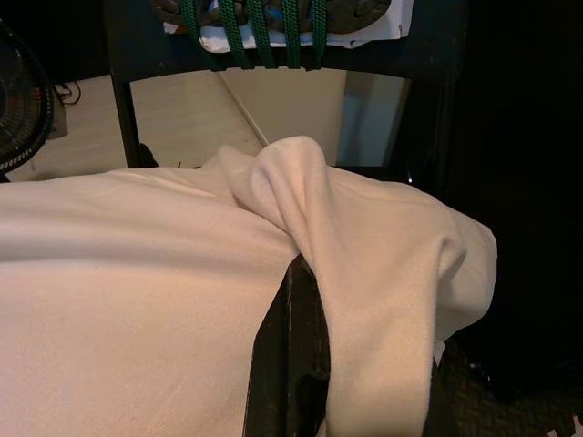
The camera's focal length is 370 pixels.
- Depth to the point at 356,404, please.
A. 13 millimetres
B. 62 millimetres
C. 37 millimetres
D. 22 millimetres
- B
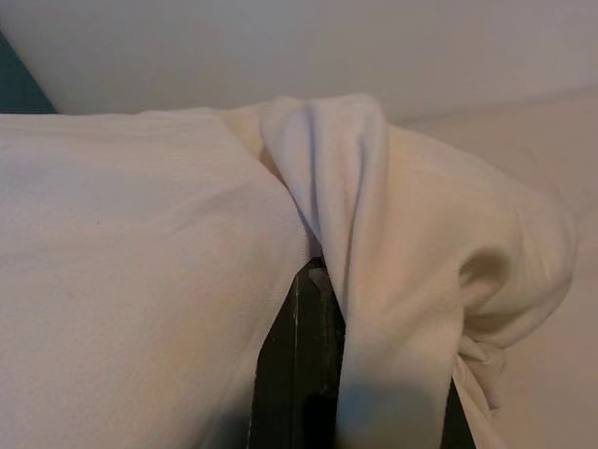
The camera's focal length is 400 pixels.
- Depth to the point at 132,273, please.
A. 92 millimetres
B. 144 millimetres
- A
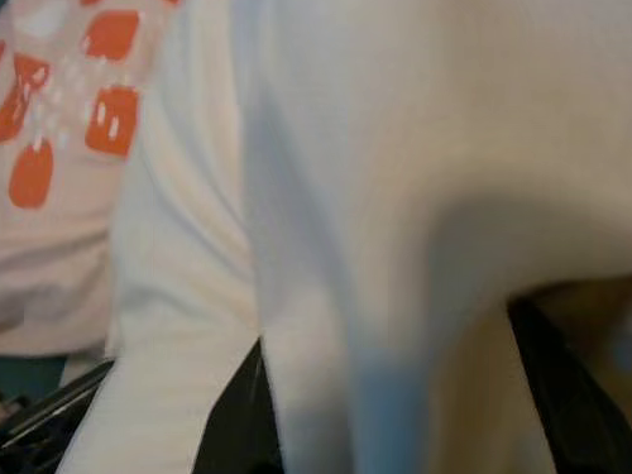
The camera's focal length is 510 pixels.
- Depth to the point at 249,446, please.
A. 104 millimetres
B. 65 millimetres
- B
